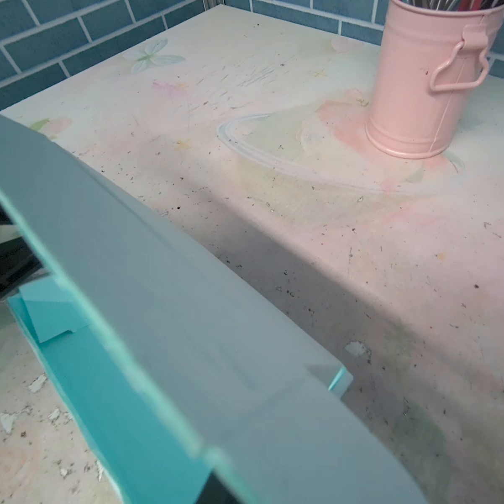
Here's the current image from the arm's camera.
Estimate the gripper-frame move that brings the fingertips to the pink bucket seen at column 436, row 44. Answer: I'd say 12cm to the right, 13cm up and 20cm forward.
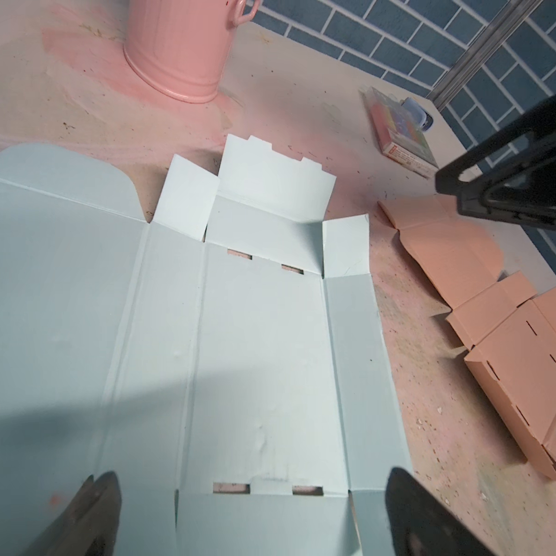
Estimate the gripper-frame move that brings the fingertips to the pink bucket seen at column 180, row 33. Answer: I'd say 5cm to the left, 16cm up and 26cm forward.
